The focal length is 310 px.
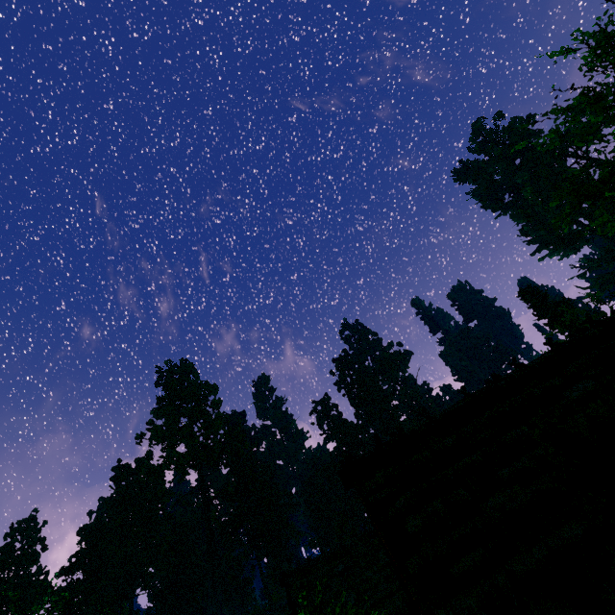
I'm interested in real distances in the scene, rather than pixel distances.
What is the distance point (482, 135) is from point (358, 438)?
7772 cm

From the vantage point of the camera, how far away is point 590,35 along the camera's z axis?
11.0m

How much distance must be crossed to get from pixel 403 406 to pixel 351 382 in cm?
1729

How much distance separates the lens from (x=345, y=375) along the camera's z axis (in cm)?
7225

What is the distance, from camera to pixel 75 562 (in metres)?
43.8

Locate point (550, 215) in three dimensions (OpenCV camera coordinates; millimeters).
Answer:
(48922, -18503, 62000)

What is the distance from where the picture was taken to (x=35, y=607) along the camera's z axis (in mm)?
21047

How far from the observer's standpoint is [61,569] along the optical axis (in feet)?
140

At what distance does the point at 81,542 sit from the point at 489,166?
102 meters

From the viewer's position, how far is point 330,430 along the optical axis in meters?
67.6

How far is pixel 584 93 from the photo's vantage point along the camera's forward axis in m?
12.5

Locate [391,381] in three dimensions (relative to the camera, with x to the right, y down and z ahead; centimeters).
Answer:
(1940, 1696, 7094)

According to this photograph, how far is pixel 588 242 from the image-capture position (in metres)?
67.0

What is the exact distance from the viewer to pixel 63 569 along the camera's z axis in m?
42.5

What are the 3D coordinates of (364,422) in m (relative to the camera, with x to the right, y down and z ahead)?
(14.07, 28.26, 75.69)

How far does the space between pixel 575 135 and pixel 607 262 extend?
3057cm
